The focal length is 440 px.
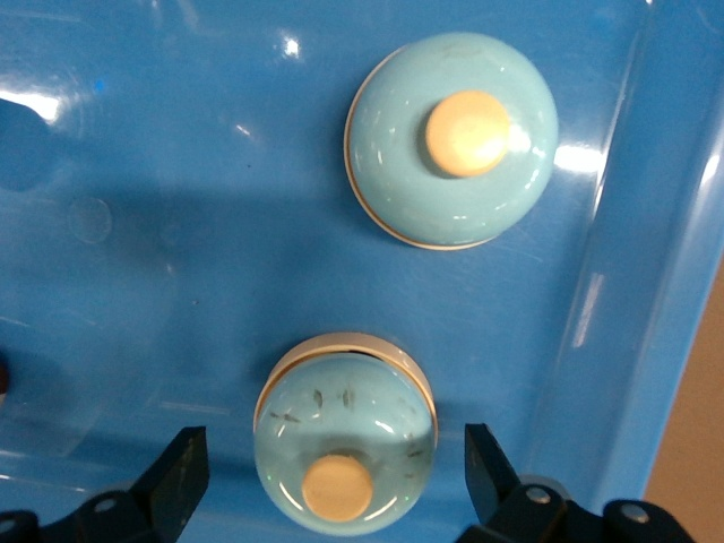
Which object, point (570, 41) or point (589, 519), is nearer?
point (589, 519)

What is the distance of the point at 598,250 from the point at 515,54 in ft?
0.233

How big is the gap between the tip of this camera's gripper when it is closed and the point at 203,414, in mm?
51

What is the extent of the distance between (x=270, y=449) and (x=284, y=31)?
0.132 meters

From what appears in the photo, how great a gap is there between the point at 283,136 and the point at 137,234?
0.205ft

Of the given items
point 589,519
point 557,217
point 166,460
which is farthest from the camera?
point 557,217

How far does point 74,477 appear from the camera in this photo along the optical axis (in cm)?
17.1

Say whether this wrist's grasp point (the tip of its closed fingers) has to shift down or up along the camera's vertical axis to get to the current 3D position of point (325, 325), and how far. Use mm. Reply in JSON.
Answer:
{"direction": "up", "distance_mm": 41}

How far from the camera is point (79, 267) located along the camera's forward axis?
0.513ft

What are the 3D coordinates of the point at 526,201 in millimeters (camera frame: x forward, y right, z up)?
(118, 44, 19)

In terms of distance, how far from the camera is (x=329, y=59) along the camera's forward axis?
14.2 centimetres

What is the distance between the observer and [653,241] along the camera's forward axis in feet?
0.420

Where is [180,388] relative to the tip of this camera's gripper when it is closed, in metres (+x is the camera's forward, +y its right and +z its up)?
(0.000, -0.058, 0.016)

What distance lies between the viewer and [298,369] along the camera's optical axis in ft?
0.454

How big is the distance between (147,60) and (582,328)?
17.2 centimetres

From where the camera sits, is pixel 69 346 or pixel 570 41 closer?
pixel 570 41

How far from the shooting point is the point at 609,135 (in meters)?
0.142

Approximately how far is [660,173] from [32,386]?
229 mm

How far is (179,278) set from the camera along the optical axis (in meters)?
0.156

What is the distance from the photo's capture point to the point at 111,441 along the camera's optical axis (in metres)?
0.169

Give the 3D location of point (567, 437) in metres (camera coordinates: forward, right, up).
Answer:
(0.149, 0.070, -0.056)

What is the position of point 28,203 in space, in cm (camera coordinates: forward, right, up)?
(15.3, -11.8, 2.5)

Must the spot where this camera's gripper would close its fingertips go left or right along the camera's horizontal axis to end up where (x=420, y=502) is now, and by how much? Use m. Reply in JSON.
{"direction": "right", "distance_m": 0.032}

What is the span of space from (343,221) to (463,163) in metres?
0.057

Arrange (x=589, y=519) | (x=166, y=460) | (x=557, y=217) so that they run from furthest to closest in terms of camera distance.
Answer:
(x=557, y=217) → (x=166, y=460) → (x=589, y=519)

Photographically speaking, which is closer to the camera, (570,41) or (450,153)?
(450,153)

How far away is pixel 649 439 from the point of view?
13.1cm
